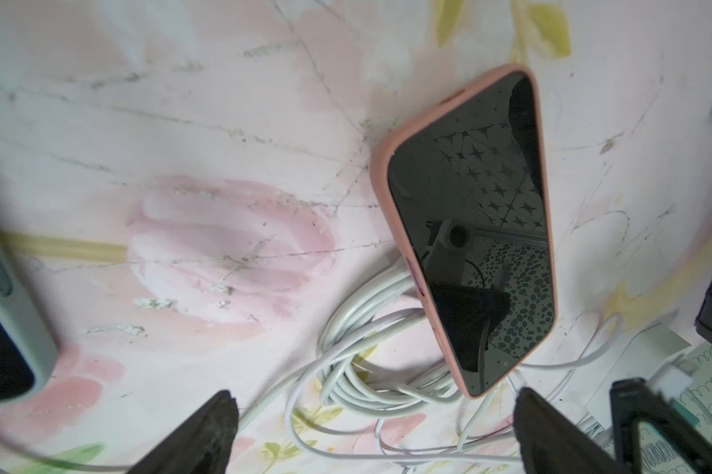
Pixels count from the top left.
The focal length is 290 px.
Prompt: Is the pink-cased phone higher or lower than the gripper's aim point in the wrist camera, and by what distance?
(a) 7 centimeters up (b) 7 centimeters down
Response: a

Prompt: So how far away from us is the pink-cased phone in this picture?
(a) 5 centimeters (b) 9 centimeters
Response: b

